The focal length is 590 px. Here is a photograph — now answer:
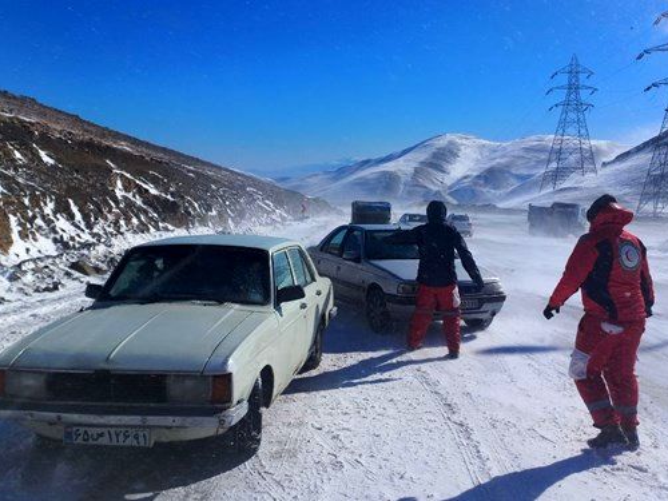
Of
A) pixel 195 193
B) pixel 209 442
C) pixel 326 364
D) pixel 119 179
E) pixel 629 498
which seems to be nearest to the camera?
pixel 629 498

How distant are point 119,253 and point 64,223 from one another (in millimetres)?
1651

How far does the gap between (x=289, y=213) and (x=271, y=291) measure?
4409 centimetres

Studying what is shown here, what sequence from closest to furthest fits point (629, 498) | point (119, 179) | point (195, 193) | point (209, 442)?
1. point (629, 498)
2. point (209, 442)
3. point (119, 179)
4. point (195, 193)

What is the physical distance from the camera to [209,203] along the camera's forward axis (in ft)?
95.3

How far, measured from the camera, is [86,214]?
55.5ft

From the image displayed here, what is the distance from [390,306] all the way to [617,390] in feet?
12.1

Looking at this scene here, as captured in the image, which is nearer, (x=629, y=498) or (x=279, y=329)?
(x=629, y=498)

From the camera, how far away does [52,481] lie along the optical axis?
3801mm

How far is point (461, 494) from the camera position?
366cm

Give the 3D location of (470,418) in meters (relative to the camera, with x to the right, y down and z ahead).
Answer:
(1.16, 1.43, 4.96)

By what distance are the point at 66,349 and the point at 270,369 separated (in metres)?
1.38

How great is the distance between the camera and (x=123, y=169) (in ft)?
79.7

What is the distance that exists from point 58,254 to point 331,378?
379 inches

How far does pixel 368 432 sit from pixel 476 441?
0.84 m

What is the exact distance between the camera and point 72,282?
11782 mm

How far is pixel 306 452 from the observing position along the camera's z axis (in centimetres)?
431

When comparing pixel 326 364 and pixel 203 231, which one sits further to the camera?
pixel 203 231

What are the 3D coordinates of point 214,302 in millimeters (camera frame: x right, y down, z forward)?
(-944, 414, 4754)

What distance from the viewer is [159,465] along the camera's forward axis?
13.2 ft

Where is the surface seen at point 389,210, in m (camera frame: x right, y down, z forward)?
(2.62, -1.88, 27.71)

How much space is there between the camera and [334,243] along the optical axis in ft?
31.9

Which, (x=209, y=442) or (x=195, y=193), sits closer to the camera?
(x=209, y=442)
